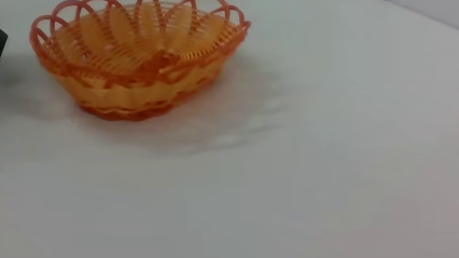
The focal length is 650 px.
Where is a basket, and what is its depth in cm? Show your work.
Location: (131, 58)
Opposite edges: (50, 72), (247, 30)
Span in pixels = sqrt((247 - 50)^2 + (72 - 30)^2) = 201 px
Physical span ≈ 13.3 cm
Distance = focal length * physical span / span in pixels = 650 * 13.3 / 201 = 43.0 cm
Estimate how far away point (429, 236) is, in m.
0.32
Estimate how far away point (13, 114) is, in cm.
41.5
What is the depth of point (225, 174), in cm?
36.3
